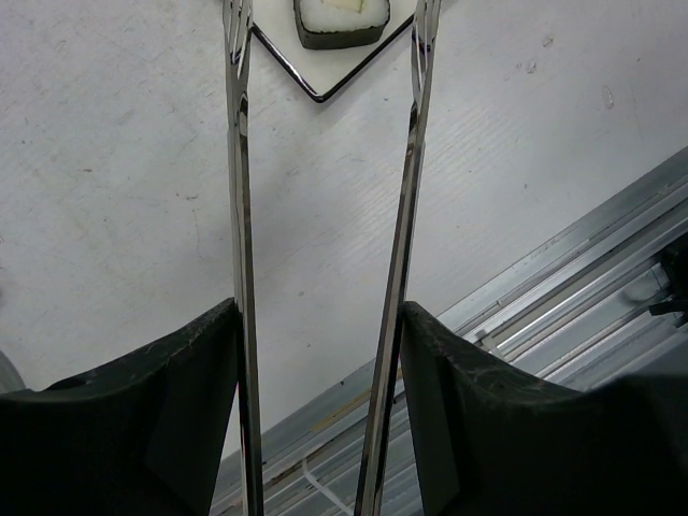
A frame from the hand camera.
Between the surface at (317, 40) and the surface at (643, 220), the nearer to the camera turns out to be the surface at (317, 40).
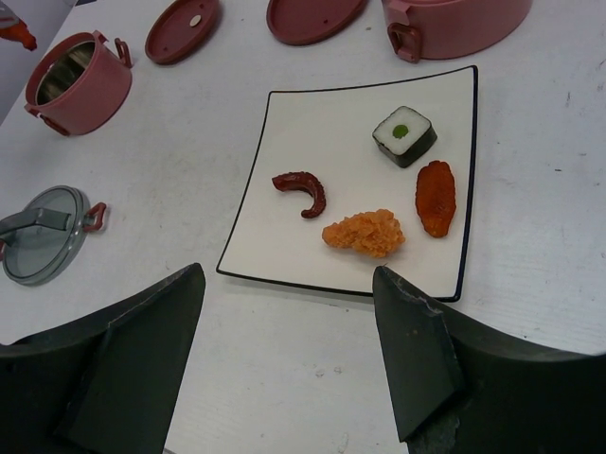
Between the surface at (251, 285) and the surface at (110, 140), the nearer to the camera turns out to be the surface at (251, 285).
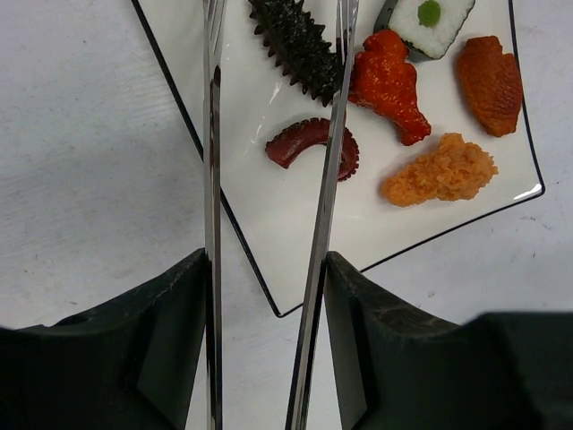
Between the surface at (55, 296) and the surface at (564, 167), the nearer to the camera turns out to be the surface at (55, 296).
